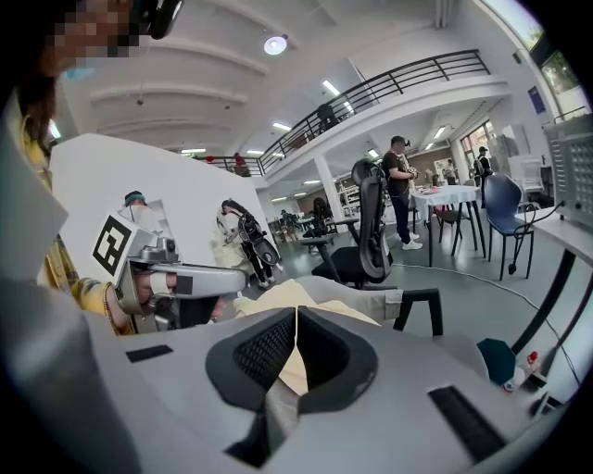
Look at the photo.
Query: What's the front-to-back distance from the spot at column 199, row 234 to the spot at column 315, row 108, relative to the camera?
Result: about 1.51m
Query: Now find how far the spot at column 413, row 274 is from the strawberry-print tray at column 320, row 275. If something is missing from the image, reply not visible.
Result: not visible
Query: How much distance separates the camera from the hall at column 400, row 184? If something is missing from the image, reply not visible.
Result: about 1.51m
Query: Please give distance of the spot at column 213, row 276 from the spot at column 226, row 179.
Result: about 3.03m
